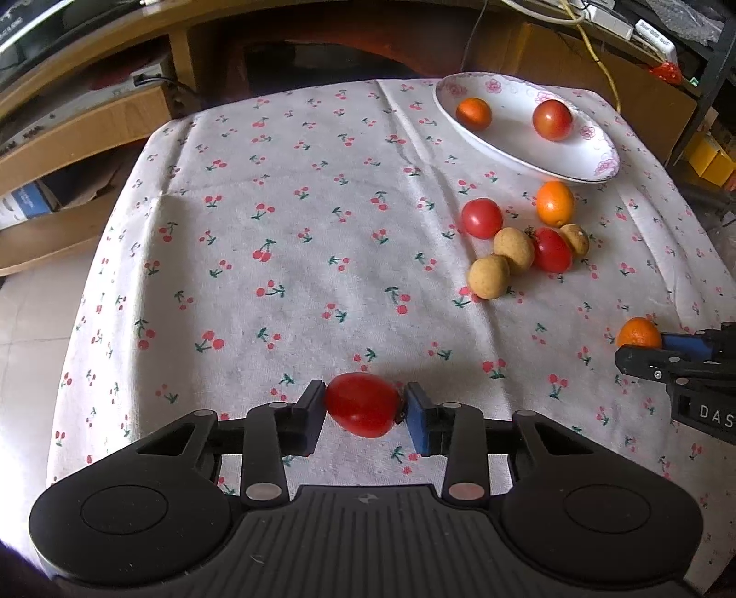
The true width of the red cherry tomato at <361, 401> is 3.0 centimeters.
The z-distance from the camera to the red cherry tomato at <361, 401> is 13.5 centimeters.
